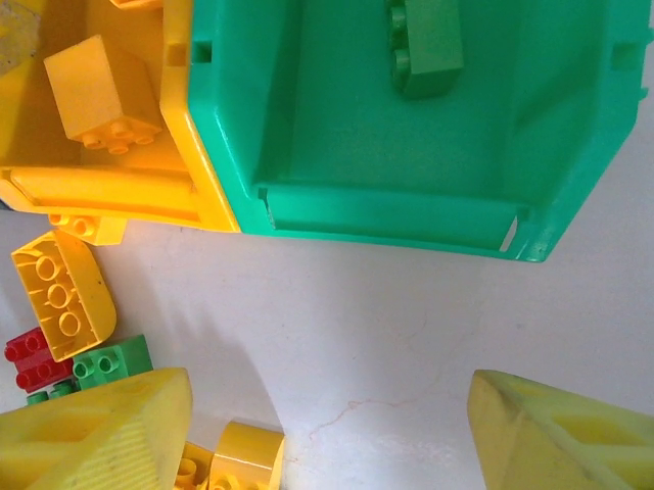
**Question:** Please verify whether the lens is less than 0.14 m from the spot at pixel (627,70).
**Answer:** Yes

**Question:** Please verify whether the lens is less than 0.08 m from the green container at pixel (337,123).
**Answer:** No

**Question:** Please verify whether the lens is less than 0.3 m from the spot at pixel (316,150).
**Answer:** Yes

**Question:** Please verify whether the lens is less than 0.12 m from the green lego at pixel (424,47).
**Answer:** No

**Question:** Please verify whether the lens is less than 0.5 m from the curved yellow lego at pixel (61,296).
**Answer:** Yes

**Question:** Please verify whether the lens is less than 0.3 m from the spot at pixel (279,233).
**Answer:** Yes

